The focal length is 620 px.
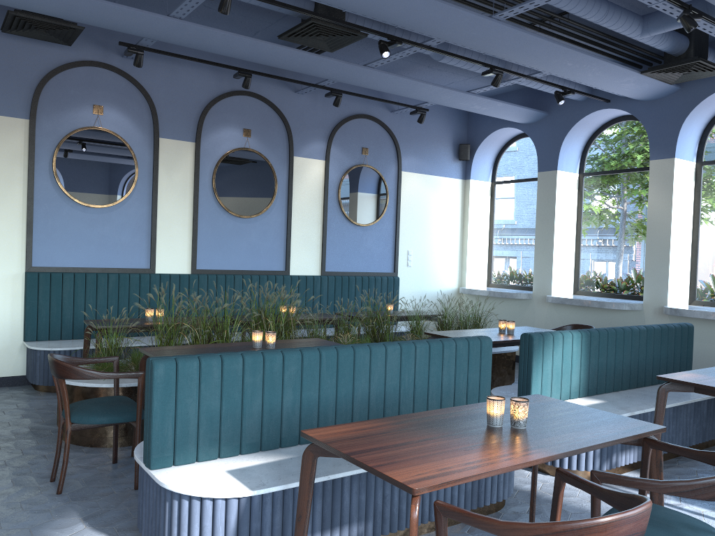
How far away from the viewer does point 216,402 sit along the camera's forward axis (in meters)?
2.94

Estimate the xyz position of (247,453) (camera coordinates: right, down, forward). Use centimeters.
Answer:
(-54, 92, 305)

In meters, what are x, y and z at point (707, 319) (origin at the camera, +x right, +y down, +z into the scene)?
(3.78, 0.55, 6.69)

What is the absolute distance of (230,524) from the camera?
8.51 ft

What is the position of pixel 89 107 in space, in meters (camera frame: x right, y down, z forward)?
(-2.83, -1.69, 6.53)

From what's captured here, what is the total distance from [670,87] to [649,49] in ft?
1.71

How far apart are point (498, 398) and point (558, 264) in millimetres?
6168

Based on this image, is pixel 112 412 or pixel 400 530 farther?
pixel 112 412

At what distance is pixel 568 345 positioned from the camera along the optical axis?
4.48 m

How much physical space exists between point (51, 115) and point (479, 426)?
18.6 ft

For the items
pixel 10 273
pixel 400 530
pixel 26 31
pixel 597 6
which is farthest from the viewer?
pixel 10 273

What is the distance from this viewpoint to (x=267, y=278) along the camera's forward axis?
304 inches

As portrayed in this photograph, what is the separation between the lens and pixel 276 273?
7850mm

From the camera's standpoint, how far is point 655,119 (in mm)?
7206

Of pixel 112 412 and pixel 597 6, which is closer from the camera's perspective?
pixel 112 412

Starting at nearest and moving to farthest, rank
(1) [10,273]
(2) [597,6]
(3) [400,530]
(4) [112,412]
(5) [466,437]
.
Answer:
(5) [466,437], (3) [400,530], (4) [112,412], (2) [597,6], (1) [10,273]

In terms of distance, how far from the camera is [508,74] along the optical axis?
706cm

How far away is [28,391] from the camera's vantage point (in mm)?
6036

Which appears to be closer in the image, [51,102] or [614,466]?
[614,466]

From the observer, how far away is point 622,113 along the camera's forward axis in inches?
312

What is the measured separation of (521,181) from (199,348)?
21.3 feet

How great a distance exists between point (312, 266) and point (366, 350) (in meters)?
4.80

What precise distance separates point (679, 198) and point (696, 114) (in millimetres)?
944
